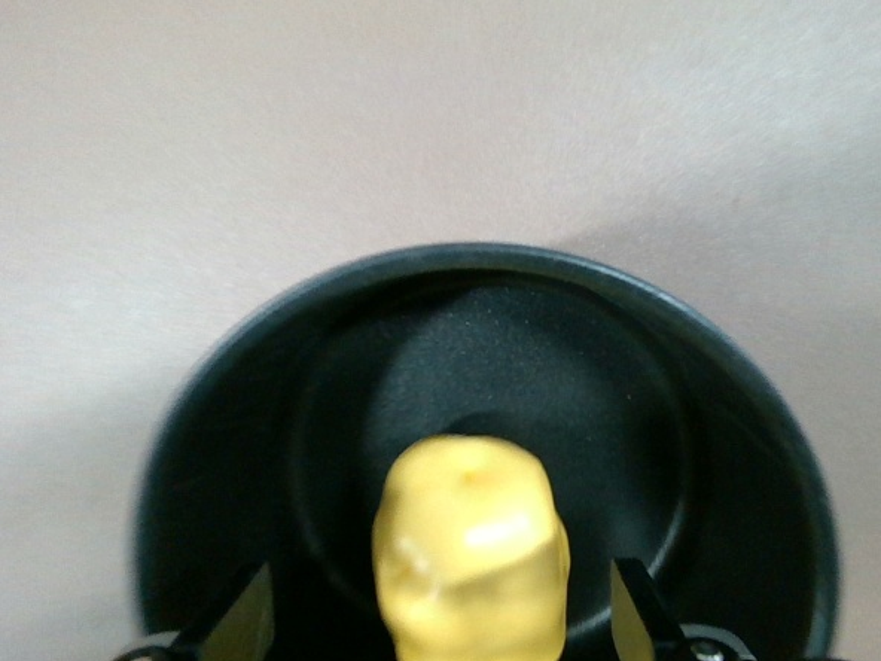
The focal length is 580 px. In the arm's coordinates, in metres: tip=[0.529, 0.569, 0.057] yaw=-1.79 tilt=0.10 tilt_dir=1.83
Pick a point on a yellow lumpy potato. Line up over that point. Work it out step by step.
Yellow lumpy potato: at (469, 585)
Where the gripper would land: (445, 557)
Gap right in the picture ≈ 0.007 m
Gap up in the picture ≈ -0.009 m
Picture right, in the arm's axes = (cos(yaw), sin(yaw)) = (cos(-1.79), sin(-1.79)) = (-0.217, -0.976)
Picture up, in the arm's axes = (-sin(yaw), cos(yaw)) = (0.976, -0.217)
Move = gap right * picture right + gap up * picture up = 0.007 * (-0.217, -0.976) + (-0.009) * (0.976, -0.217) = (-0.010, -0.005) m
New position = tip + move = (0.529, 0.569) + (-0.010, -0.005) = (0.519, 0.564) m
Length of the move = sqrt((-0.010)^2 + (-0.005)^2) = 0.011 m
Lined up already (within 0.02 m)? 0.011 < 0.02, so yes
